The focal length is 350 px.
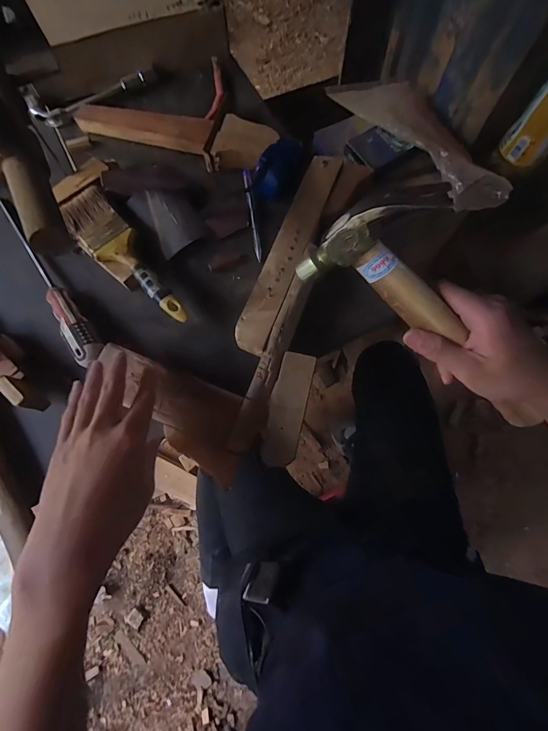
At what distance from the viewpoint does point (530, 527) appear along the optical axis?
115.9cm

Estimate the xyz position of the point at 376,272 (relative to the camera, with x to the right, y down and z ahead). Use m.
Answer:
(0.084, -0.077, 0.284)

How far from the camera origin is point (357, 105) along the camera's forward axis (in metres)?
0.45

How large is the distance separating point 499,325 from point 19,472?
0.49 metres

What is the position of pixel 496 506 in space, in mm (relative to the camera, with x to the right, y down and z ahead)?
(776, 494, 1206)

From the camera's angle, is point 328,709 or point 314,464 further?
point 314,464

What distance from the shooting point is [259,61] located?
71.41 inches

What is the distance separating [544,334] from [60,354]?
1.55 meters

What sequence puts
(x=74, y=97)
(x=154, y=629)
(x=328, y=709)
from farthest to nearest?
(x=154, y=629)
(x=74, y=97)
(x=328, y=709)

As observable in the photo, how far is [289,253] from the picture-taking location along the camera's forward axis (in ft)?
1.34

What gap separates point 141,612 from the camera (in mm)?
1135

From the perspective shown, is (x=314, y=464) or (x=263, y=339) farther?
(x=314, y=464)

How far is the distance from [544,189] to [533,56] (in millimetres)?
376

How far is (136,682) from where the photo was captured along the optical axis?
108.9 cm

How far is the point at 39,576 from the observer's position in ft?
0.72

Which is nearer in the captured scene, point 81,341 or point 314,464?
point 81,341

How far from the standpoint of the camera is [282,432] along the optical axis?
363 mm

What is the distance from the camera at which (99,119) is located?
50.7cm

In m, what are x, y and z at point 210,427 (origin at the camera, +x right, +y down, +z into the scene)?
(-0.068, 0.066, 0.366)

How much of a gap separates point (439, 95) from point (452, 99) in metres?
0.02

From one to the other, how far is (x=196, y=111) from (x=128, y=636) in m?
1.45

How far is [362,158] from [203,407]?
393mm

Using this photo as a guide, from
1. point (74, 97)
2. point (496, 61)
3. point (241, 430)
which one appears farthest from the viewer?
point (74, 97)
